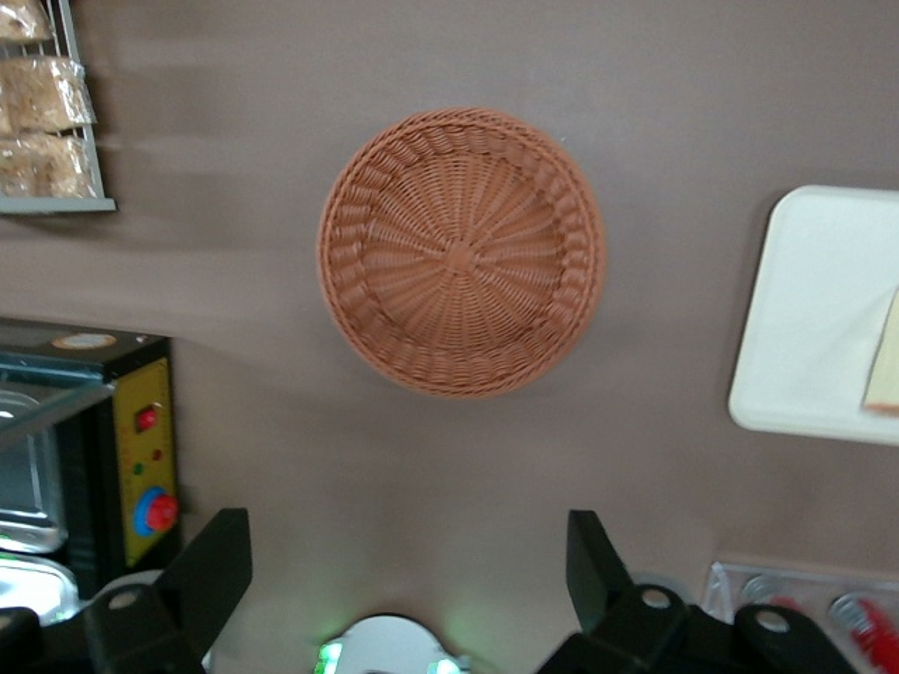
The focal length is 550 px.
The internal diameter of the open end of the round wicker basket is 10.8 inches.
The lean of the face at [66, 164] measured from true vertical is 76 deg.
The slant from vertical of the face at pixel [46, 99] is 86 deg.
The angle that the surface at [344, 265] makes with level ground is 58 deg.
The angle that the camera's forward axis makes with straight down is 15 deg.
